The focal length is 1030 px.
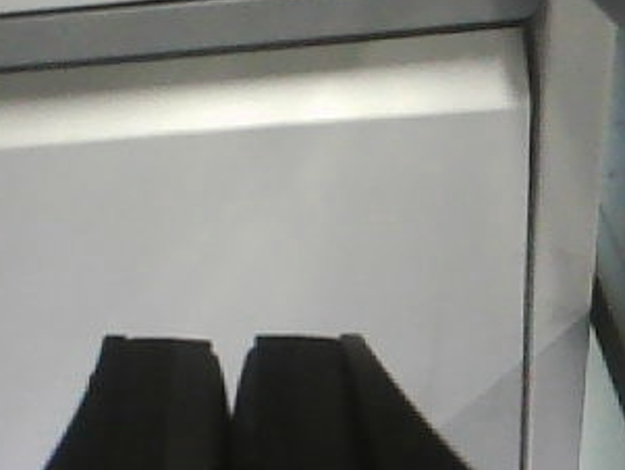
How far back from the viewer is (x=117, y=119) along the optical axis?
12.72 inches

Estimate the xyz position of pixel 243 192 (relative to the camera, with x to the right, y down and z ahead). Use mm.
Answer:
(-22, -14, 335)

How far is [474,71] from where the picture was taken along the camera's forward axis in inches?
12.73

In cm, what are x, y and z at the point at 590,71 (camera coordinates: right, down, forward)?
(8.5, -5.0, 32.0)

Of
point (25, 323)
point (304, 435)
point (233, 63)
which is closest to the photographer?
point (304, 435)

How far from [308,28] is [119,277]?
0.112 metres

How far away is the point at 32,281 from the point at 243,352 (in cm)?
7.8

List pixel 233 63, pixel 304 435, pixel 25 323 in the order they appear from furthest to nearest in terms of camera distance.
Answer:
pixel 25 323 → pixel 233 63 → pixel 304 435

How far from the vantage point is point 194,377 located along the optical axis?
10.4cm

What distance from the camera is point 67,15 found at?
0.298 m

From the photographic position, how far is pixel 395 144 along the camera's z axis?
32.8cm

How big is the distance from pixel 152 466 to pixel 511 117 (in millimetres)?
255

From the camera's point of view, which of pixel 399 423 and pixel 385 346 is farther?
pixel 385 346

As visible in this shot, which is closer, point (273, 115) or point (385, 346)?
point (273, 115)

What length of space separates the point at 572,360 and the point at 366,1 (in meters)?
0.164

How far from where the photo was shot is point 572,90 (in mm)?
324

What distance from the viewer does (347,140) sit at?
326mm

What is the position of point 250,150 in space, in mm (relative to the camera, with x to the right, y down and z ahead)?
(-20, -27, 327)

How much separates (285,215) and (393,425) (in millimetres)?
248

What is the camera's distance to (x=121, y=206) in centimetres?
33.8

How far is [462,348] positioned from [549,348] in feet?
0.107

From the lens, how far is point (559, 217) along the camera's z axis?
0.352 meters

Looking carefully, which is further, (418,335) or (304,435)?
(418,335)
